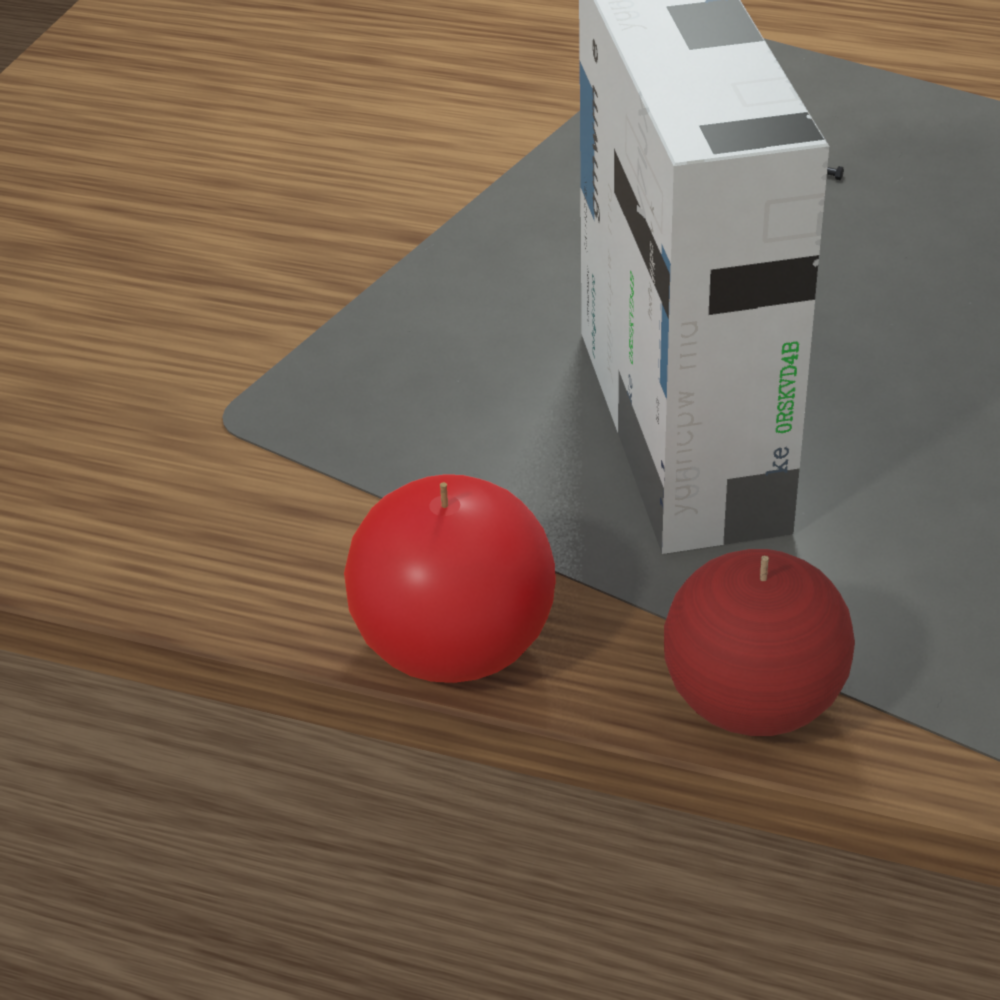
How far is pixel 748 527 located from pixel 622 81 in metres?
0.190

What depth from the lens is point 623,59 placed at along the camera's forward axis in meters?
0.718

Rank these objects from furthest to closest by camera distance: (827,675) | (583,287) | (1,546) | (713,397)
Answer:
(583,287), (1,546), (713,397), (827,675)

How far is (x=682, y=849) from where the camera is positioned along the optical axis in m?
1.838

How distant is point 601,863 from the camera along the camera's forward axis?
182.8cm

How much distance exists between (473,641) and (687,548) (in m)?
0.130

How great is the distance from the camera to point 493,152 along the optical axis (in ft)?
3.380

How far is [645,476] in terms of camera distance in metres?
0.794

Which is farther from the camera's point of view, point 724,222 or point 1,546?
point 1,546

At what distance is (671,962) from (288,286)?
0.996 meters

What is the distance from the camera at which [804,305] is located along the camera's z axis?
0.711m

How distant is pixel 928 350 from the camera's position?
34.70 inches

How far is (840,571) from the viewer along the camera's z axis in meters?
0.772

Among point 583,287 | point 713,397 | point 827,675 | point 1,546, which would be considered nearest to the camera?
point 827,675

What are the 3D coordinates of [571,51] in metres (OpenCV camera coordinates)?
(0.042, -0.264, 1.113)

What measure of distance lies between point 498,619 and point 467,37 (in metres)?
0.543

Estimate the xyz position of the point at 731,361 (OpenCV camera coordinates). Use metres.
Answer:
(0.089, -0.053, 0.722)

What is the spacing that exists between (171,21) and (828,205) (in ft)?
1.435

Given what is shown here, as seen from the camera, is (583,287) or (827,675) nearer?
(827,675)

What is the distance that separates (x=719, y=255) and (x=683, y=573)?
14.7cm

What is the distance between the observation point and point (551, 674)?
2.416 ft

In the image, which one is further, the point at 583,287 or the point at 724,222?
the point at 583,287

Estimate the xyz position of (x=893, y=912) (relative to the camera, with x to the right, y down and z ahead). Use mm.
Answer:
(370, 388, 1774)
